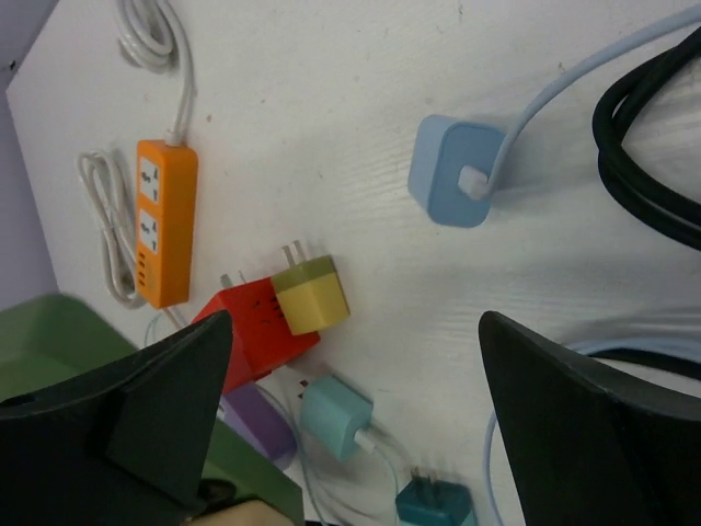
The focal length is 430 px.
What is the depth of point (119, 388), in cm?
8.2
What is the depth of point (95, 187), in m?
0.460
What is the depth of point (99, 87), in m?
0.469
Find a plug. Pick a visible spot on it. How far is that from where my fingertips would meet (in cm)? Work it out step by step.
Where the fingertips would meet: at (355, 321), depth ≈ 14.9 cm
Plug: at (308, 289), depth ≈ 27.3 cm
Forward = object depth − fingertip depth = 27.3 − 14.9 = 12.4 cm
Right of the fingertips ≈ -3.1 cm
Down from the fingertips ≈ -0.5 cm
Distance = √(forward² + right² + down²) = √(12.4² + (-3.1)² + (-0.5)²) = 12.8 cm
